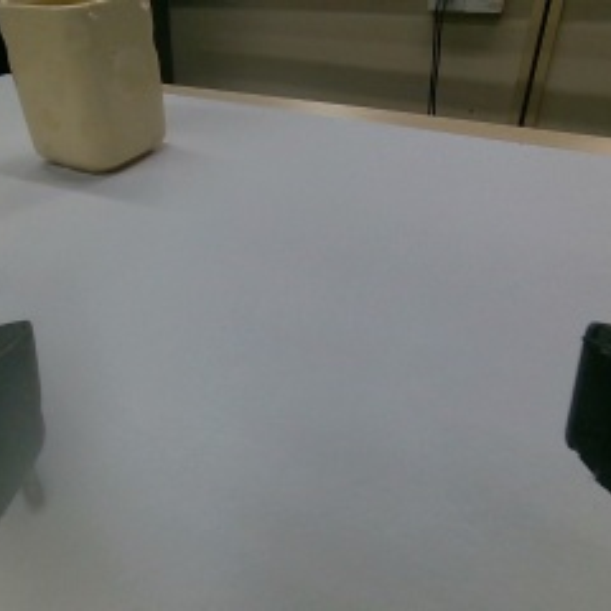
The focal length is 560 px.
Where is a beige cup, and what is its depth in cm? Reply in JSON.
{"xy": [80, 42], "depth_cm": 33.8}
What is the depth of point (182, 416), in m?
0.20
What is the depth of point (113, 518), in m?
0.17
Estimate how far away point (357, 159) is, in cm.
39.1
